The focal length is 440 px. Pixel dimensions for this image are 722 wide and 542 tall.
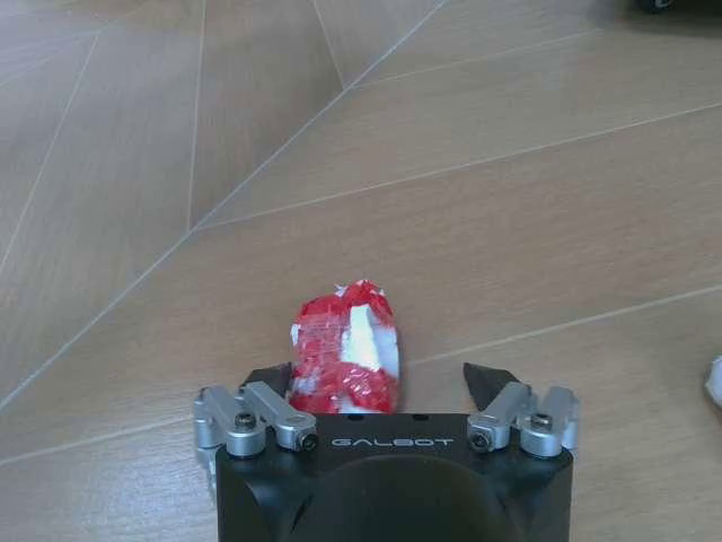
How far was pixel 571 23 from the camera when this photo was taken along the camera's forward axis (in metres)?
0.414

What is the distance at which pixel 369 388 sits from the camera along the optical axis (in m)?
0.192

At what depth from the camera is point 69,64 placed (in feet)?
1.722

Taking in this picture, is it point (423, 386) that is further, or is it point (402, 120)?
point (402, 120)

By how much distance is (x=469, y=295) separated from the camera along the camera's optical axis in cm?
25.0

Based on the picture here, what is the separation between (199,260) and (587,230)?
0.815 ft

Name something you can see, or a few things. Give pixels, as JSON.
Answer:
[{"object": "wrapper", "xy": [344, 357]}]

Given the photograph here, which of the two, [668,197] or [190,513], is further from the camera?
[668,197]

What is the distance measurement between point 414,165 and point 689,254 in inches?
7.01

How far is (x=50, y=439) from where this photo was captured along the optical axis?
23.4cm

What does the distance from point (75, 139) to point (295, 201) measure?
25.6 cm

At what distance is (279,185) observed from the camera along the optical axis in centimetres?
33.5

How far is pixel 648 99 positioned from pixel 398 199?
0.680 ft

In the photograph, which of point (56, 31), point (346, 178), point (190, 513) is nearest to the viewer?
point (190, 513)

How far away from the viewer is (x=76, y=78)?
50.1 cm

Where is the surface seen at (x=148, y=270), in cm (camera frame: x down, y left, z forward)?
(-0.3, 14.1, 30.1)

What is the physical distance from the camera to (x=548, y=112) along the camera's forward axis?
0.339m

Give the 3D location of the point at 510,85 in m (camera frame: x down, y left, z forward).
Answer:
(-0.159, -0.130, 0.369)
